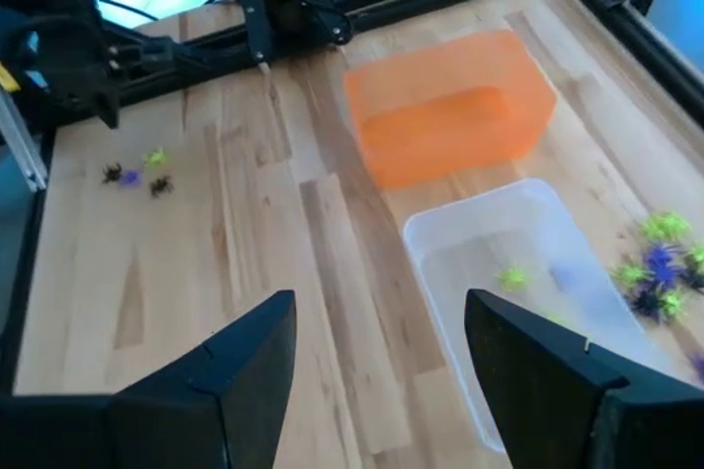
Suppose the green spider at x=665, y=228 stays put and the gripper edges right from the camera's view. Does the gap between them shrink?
yes
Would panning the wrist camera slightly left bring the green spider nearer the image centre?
no
